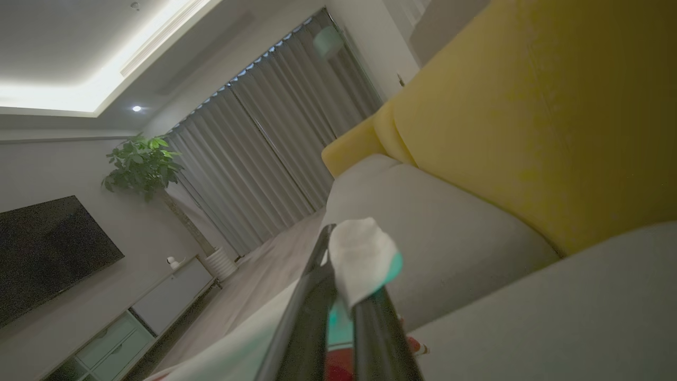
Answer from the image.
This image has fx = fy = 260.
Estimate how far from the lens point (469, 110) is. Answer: It's about 48cm away.
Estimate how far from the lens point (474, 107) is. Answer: It's about 46cm away.
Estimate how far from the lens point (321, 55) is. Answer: It's about 283cm away.
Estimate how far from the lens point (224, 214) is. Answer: It's about 385cm away.
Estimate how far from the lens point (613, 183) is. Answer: It's about 33cm away.
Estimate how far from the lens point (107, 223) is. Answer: It's about 247cm away.
